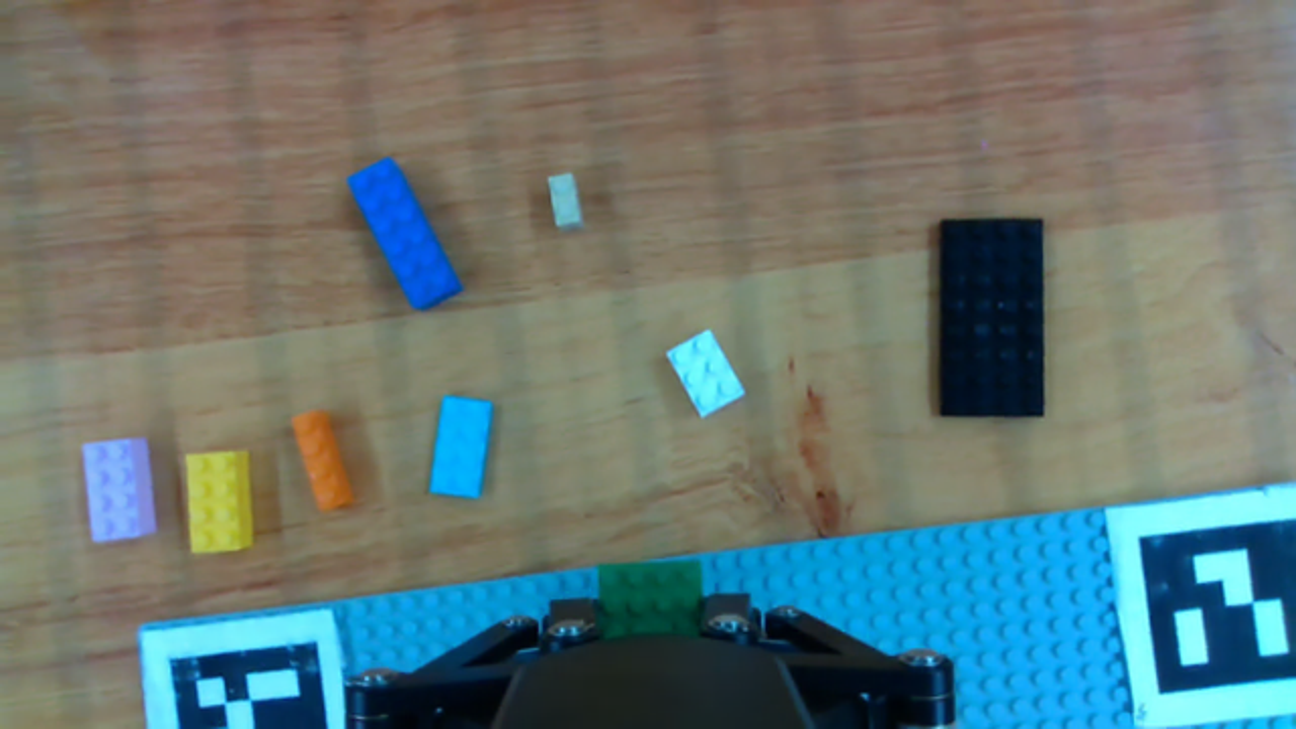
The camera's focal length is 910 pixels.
* **width of the flat black plate near (989, 316) in scene:** 31 millimetres
* **grip width for the blue brick near (408, 231):** 16 millimetres
* **Distance (the blue brick near (408, 231), the flat black plate near (989, 316)):** 183 millimetres
* **the flat black plate near (989, 316) camera depth:** 286 millimetres
* **the flat black plate near (989, 316) span:** 61 millimetres
* **est. length of the blue brick near (408, 231):** 48 millimetres
